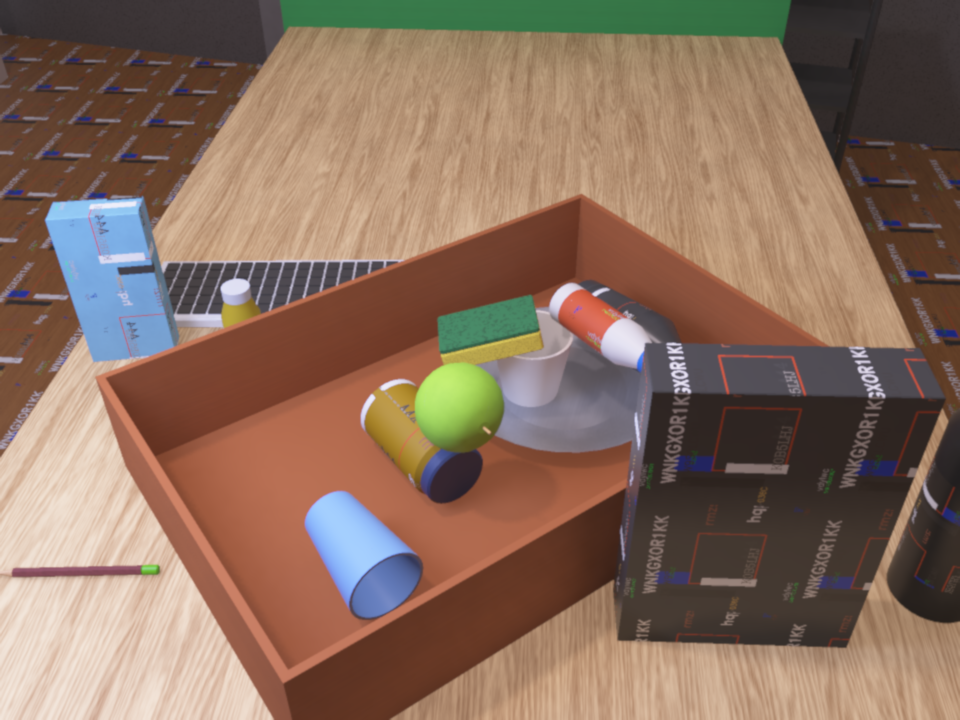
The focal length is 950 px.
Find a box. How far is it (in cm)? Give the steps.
Location: (114, 276)
Edges: (68, 288), (160, 264)
Size in pixels = √((160 − 68)² + (288 − 264)²) = 95 px
Real size ≈ 10.3 cm
Distance from the camera = focal length × real size / size in pixels = 950 × 10.3 / 95 = 103.0 cm
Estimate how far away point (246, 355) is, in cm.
98.4
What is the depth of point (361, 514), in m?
0.834
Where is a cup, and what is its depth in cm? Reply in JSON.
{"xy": [537, 373], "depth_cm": 99.0}
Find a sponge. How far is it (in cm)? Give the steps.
Location: (490, 332)
Edges: (439, 345), (538, 321)
Size in pixels = √((538 − 439)² + (345 − 321)²) = 102 px
Real size ≈ 10.3 cm
Distance from the camera = focal length × real size / size in pixels = 950 × 10.3 / 102 = 95.9 cm
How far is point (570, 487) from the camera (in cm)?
94.4
